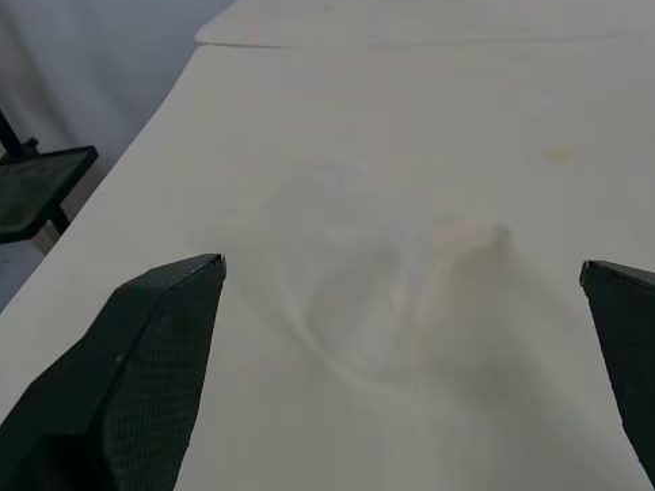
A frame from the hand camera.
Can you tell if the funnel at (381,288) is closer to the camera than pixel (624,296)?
Nope
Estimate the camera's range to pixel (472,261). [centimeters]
Roughly 15.9 cm
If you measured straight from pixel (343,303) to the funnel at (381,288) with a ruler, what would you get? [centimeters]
Roughly 1.2 cm
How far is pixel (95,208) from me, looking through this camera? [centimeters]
Roughly 21.4 cm
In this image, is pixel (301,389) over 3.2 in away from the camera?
Yep
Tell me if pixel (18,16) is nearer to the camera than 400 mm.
Nope
